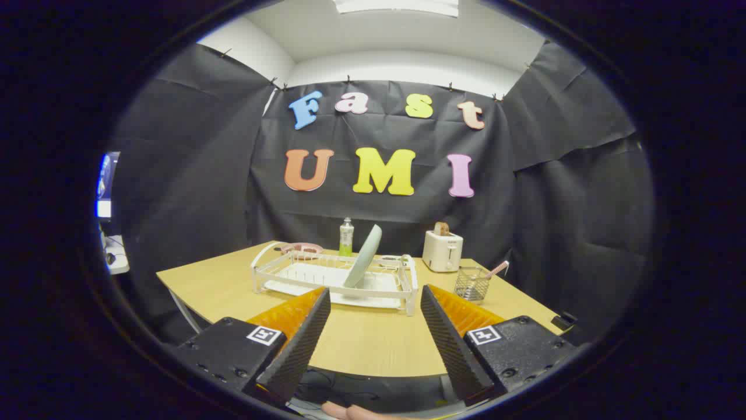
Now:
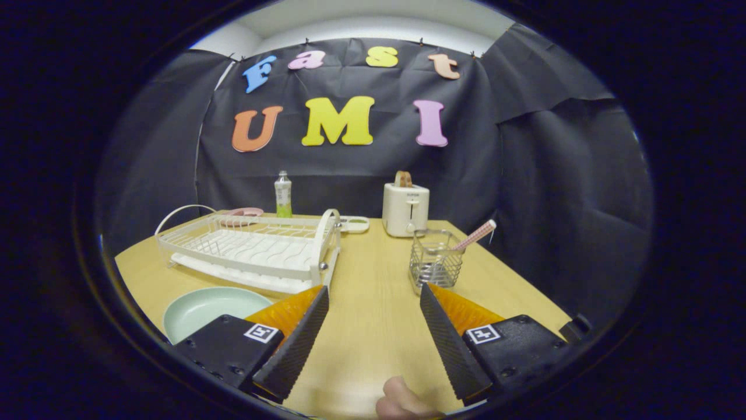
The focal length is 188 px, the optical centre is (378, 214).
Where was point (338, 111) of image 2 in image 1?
[384, 162]
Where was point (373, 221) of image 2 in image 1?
[417, 260]
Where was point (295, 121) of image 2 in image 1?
[346, 167]
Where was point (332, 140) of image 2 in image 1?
[379, 189]
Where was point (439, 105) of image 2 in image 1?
[468, 158]
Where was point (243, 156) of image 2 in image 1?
[297, 194]
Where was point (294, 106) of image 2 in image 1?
[344, 152]
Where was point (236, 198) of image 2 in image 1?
[289, 232]
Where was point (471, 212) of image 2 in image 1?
[490, 250]
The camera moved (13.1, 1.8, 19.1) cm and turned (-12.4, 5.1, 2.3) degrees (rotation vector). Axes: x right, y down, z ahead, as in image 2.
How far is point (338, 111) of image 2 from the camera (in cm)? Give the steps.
Same point in image 1: (384, 162)
Lens distortion: too large to triangulate
Estimated depth: about 79.2 cm
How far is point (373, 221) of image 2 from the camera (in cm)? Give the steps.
Same point in image 1: (417, 260)
Lens distortion: too large to triangulate
Estimated depth: about 75.5 cm
